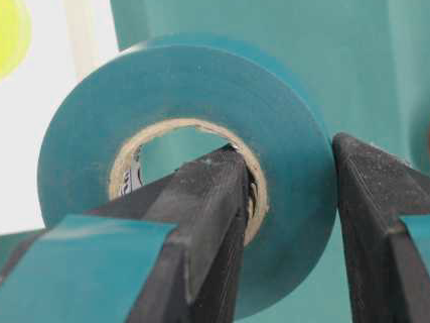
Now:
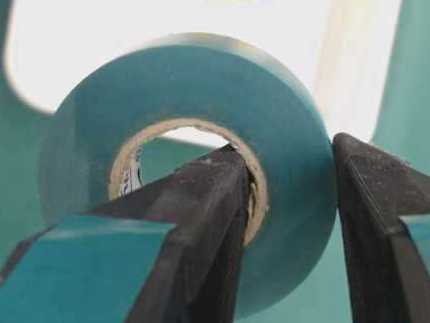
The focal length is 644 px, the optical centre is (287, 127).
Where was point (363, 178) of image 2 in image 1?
on the gripper
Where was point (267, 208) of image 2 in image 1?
moved
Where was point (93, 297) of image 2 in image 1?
on the gripper
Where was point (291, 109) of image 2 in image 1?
moved
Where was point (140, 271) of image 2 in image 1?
on the gripper
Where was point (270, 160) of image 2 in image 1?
moved
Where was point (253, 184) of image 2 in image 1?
moved
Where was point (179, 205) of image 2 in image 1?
on the gripper
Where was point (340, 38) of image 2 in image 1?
hidden
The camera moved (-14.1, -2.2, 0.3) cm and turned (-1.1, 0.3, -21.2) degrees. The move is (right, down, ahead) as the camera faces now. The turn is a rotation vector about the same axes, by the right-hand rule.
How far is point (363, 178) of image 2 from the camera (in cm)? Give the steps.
Match in image 1: it moves with the camera, so can't triangulate
Estimated depth ≈ 12.7 cm
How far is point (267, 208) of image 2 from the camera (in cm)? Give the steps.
Match in image 1: it moved, so can't triangulate
Estimated depth ≈ 15.1 cm
